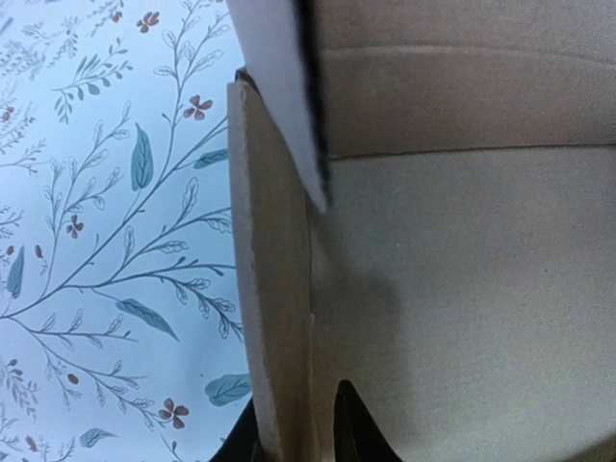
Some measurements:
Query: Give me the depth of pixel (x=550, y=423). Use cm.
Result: 10.1 cm.
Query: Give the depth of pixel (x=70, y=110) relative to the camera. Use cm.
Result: 15.1 cm.
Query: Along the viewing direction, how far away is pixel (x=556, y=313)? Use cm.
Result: 10.8 cm.
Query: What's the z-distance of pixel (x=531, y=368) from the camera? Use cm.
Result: 10.5 cm.
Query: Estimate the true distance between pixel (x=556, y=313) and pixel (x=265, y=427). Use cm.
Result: 12.4 cm.
